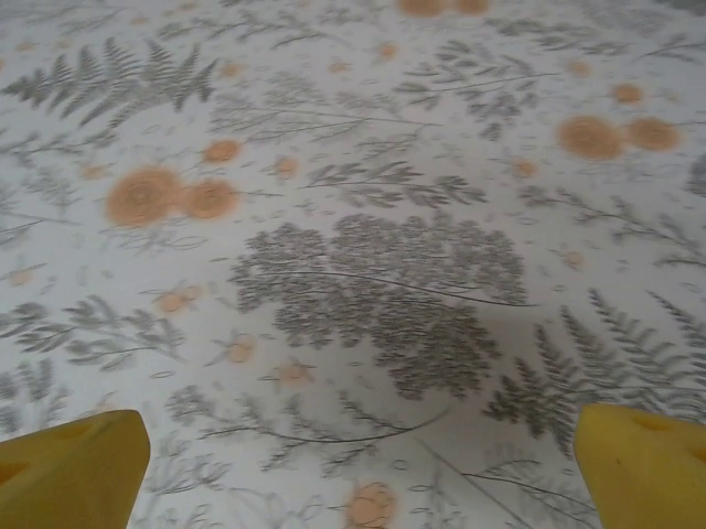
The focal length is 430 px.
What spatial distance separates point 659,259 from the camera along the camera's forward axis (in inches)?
9.10

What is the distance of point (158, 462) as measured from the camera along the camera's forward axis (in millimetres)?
188

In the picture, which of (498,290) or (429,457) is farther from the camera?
(498,290)

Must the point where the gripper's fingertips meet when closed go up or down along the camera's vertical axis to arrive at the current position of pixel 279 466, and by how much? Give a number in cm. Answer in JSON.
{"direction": "down", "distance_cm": 5.3}

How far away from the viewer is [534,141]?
0.901 feet

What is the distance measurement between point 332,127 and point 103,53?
201mm

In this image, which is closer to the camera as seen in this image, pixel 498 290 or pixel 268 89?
pixel 498 290

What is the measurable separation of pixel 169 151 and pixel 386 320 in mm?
181

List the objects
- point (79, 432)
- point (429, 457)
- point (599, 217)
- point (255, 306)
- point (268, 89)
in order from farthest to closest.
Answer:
point (268, 89) > point (599, 217) > point (255, 306) > point (429, 457) > point (79, 432)

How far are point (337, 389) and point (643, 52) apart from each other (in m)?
0.33

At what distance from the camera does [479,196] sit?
0.836 ft

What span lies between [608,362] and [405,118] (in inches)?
7.42

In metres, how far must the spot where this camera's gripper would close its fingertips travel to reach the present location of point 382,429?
0.11

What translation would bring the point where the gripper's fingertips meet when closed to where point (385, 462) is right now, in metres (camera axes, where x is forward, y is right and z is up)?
(0.093, 0.012, -0.051)

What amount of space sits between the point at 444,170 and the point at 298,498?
19.5 centimetres

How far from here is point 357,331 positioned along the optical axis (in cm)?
21.6

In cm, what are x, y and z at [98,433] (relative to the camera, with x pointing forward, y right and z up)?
(7.8, -4.7, -3.1)

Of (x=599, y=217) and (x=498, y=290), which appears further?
(x=599, y=217)

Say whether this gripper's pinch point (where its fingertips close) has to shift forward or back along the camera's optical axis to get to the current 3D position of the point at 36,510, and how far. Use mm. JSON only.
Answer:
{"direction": "back", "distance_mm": 29}

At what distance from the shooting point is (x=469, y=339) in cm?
21.2

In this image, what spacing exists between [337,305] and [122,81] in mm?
244

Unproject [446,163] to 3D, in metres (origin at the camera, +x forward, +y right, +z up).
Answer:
(0.268, 0.056, 0.063)

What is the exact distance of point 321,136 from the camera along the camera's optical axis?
0.28m

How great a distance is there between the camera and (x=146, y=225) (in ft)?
0.82

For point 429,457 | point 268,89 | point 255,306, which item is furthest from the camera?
point 268,89

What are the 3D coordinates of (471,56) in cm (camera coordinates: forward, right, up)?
(31.8, 8.6, 15.4)

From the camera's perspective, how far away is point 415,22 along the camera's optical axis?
0.34 m
